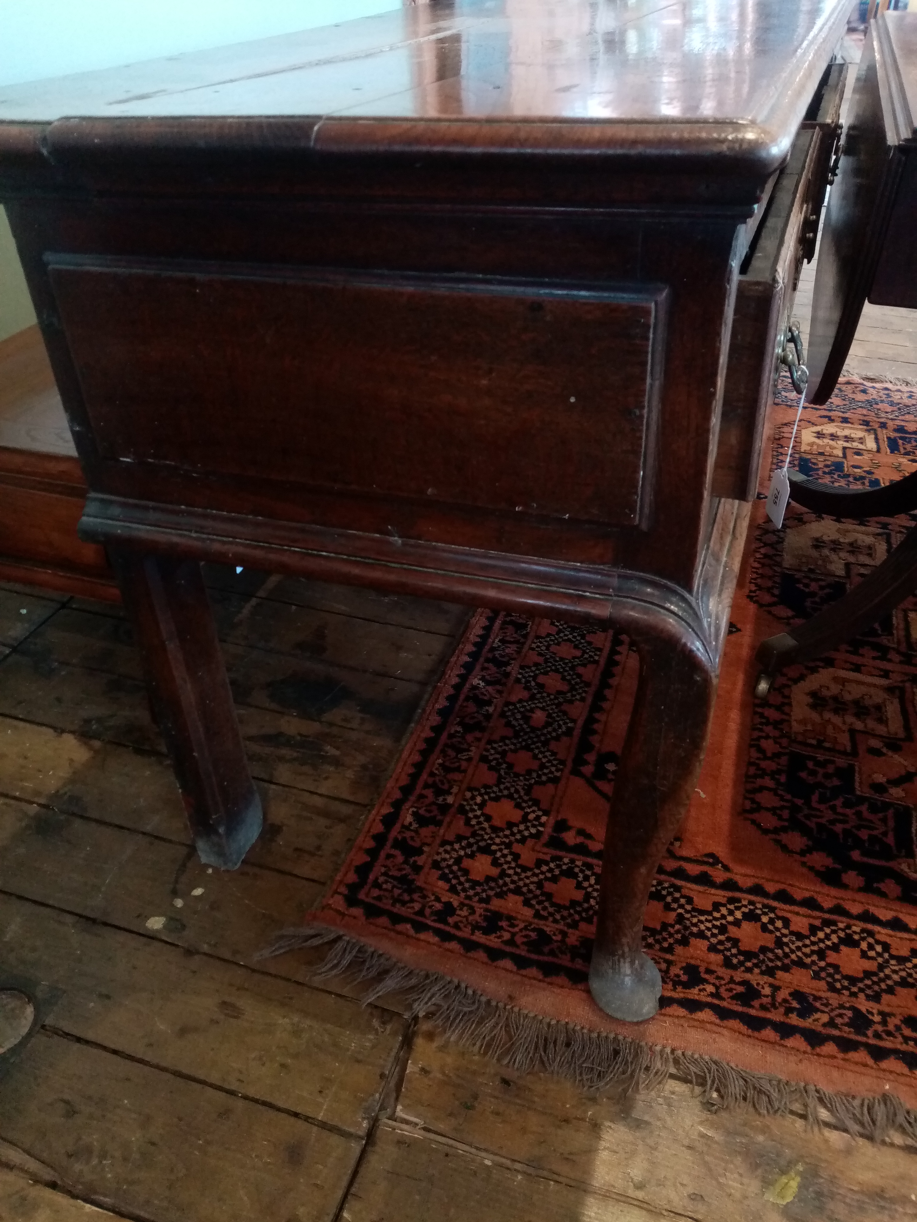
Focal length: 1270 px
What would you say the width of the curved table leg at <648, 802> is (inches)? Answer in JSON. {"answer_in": 2.3}
